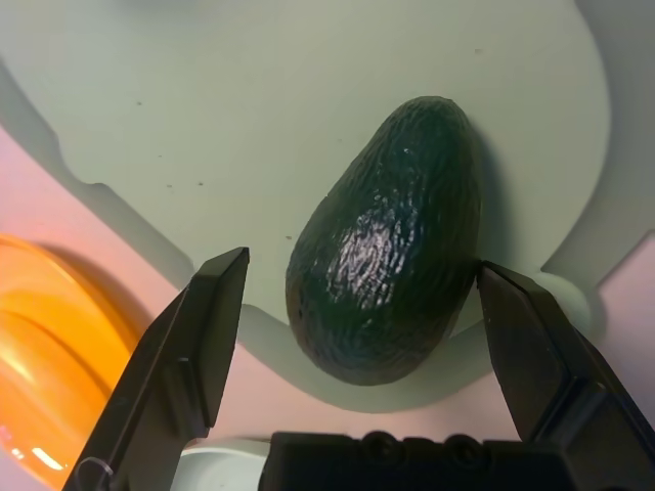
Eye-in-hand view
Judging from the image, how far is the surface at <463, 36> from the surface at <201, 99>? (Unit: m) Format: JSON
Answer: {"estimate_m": 0.112}
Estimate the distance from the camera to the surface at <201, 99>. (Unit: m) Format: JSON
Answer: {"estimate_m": 0.181}
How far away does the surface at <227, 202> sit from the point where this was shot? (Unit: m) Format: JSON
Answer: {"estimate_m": 0.190}
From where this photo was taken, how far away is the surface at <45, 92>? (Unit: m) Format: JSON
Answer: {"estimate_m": 0.221}
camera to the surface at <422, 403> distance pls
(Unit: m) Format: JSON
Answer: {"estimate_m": 0.180}
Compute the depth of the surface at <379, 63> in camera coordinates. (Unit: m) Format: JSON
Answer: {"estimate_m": 0.145}
